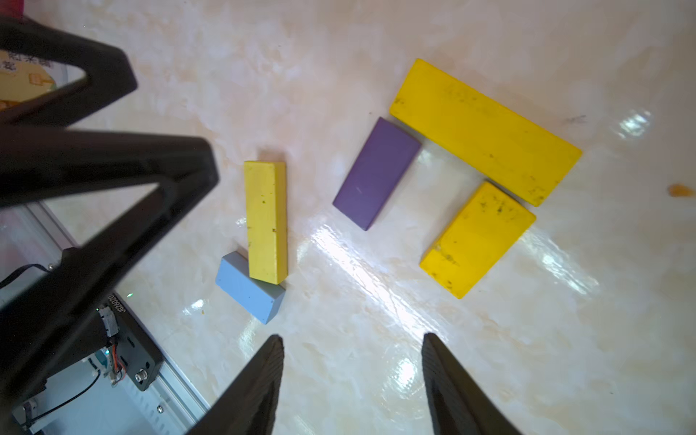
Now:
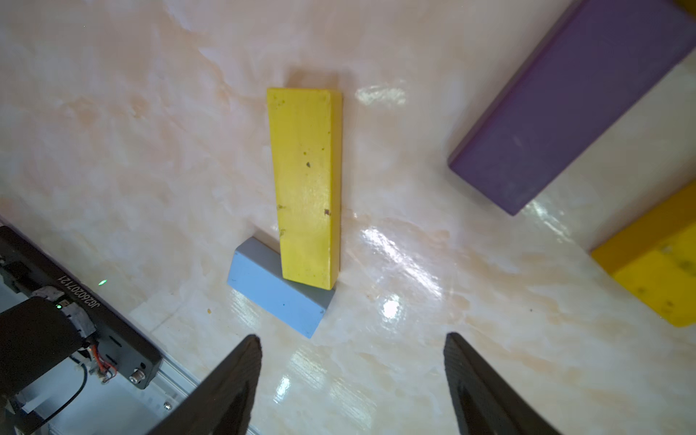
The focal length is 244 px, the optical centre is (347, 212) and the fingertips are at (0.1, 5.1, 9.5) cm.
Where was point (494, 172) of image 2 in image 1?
[351, 207]
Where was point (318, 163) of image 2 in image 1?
[268, 201]
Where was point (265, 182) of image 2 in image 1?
[243, 213]
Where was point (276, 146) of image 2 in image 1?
[248, 192]
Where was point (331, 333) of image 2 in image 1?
[284, 326]
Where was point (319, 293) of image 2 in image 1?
[271, 288]
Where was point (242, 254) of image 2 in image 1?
[226, 261]
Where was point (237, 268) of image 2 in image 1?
[222, 271]
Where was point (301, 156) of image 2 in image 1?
[260, 197]
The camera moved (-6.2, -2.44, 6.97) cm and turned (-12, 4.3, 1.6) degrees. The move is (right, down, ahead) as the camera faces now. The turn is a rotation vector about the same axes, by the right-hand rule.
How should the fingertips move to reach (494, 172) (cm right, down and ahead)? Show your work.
Same point in image 1: (351, 207)
Lens distortion: small
With the camera's turn undone = (351, 207) rotated by (12, -4.3, -1.6) degrees = (332, 155)
Shift in x = 332 - 494 = -162 px
Pixels from centre = 332 - 347 = -15 px
Depth = (focal length * move right - pixels from centre * move ahead) / shift = (244 * (-6.2) - (-15) * 6.97) / (-162) = (-1512.8 - (-104.55)) / (-162) = -1408.25 / (-162) = 8.7 cm
Right of the camera = (x - centre x) * depth / focal length = (494 - 347) * 8.7 / 244 = 5.2 cm
Down from the camera = (y - centre y) * depth / focal length = (172 - 212) * 8.7 / 244 = -1.4 cm
Offset = (right, down, depth) - fingertips = (5.2, -1.4, 8.7) - (0.1, 5.1, 9.5) = (5.1, -6.5, -0.8) cm
Between the fingers? no
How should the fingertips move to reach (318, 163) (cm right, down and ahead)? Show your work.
Same point in image 1: (268, 201)
Lens distortion: small
With the camera's turn undone = (268, 201) rotated by (12, -4.3, -1.6) degrees = (243, 150)
Shift in x = 243 - 318 = -75 px
Pixels from centre = 243 - 347 = -104 px
Depth = (focal length * move right - pixels from centre * move ahead) / shift = (244 * (-6.2) - (-104) * 6.97) / (-75) = (-1512.8 - (-724.88)) / (-75) = -787.92 / (-75) = 10.5 cm
Right of the camera = (x - centre x) * depth / focal length = (318 - 347) * 10.5 / 244 = -1.2 cm
Down from the camera = (y - centre y) * depth / focal length = (163 - 212) * 10.5 / 244 = -2.1 cm
Offset = (right, down, depth) - fingertips = (-1.2, -2.1, 10.5) - (0.1, 5.1, 9.5) = (-1.3, -7.2, 1.0) cm
Between the fingers? no
